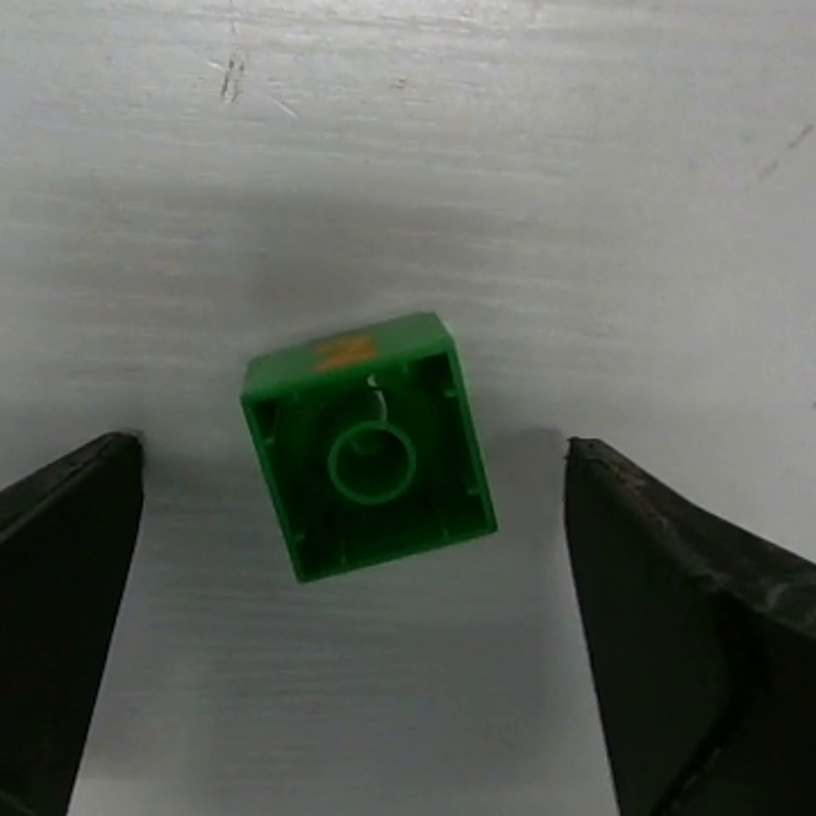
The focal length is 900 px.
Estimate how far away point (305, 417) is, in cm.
13.8
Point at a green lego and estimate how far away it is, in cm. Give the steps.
Pixel: (360, 421)
Edge pixels: (338, 334), (397, 558)
Span in the image = √((397 − 338)² + (558 − 334)²) = 232 px
Actual span ≈ 3.7 cm
Distance from the camera = focal length × actual span ÷ span in the image = 900 × 3.7 ÷ 232 = 14.4 cm
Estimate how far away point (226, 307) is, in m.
0.146
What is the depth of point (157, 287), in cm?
14.4
